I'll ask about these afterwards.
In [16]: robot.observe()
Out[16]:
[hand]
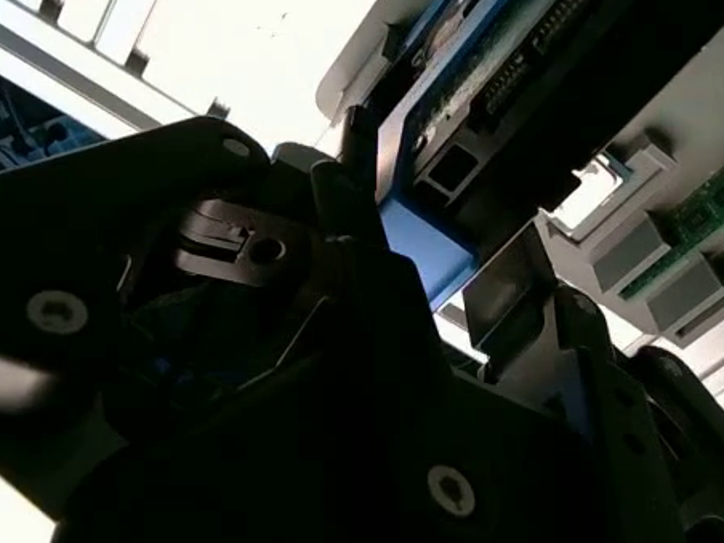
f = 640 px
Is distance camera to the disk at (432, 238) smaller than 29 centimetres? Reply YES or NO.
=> YES.
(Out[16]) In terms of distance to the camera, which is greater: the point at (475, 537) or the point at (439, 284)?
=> The point at (439, 284).
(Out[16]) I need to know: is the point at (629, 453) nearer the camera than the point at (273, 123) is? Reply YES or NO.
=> YES.
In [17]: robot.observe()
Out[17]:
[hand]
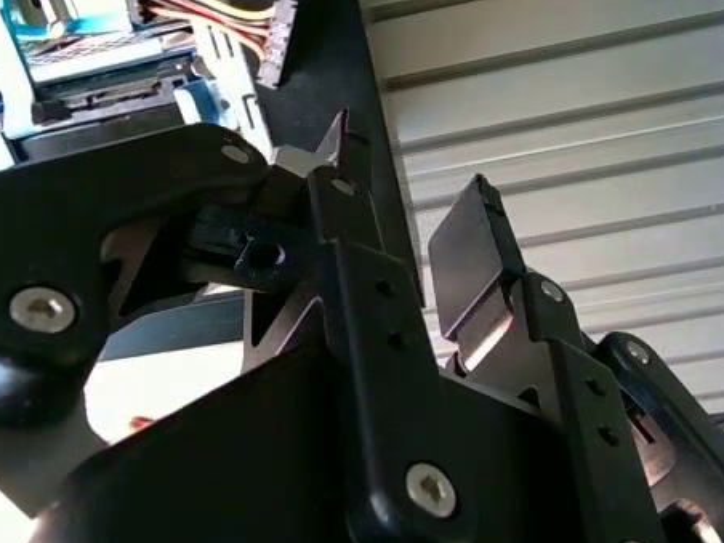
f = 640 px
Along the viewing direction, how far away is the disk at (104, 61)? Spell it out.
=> Twenty-one centimetres.
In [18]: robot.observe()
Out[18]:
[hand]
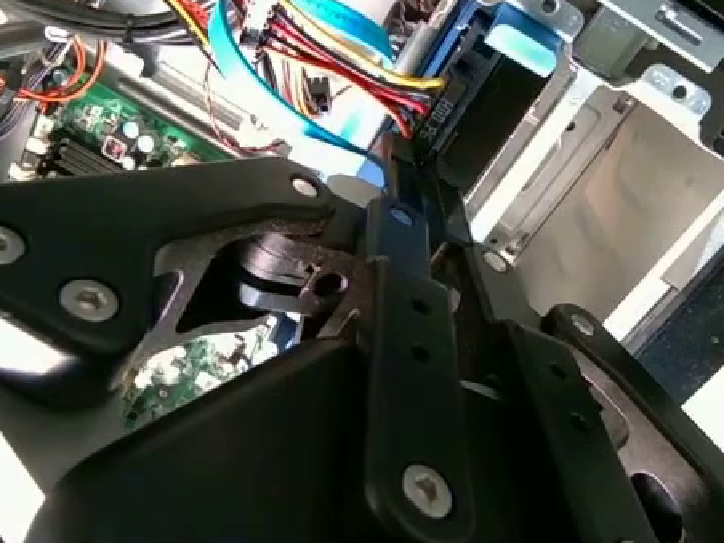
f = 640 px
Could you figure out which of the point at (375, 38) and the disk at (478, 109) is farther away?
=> The point at (375, 38).
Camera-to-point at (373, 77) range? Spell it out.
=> Fifteen centimetres.
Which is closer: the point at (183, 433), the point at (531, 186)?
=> The point at (183, 433).
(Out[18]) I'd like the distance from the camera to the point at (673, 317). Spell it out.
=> Fifteen centimetres.
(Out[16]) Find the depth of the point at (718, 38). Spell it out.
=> Twenty-three centimetres.
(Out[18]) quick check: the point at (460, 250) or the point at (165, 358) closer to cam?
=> The point at (460, 250).
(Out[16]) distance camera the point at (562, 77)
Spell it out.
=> Ten centimetres.
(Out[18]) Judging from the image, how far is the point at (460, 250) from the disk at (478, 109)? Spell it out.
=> Four centimetres.
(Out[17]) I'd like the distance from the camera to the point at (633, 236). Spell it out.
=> Forty centimetres.
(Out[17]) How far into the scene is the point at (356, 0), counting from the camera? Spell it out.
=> Seventeen centimetres.
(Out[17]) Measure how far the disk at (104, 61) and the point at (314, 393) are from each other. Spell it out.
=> Seventeen centimetres.
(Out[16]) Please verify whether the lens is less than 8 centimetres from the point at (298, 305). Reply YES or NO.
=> NO.
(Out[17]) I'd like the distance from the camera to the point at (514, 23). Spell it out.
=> Thirty-three centimetres.
